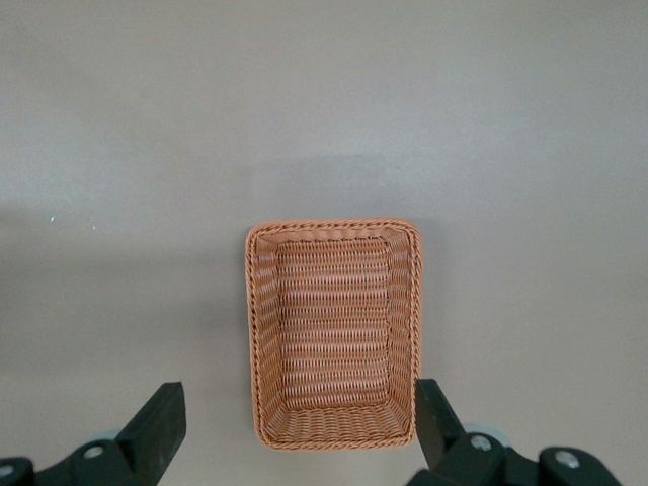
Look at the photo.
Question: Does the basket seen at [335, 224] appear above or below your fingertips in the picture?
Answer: above

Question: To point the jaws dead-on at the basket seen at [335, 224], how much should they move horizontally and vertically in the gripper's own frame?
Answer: 2.8 centimeters to the right; 4.3 centimeters up

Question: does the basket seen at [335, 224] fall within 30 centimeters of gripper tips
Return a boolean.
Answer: false

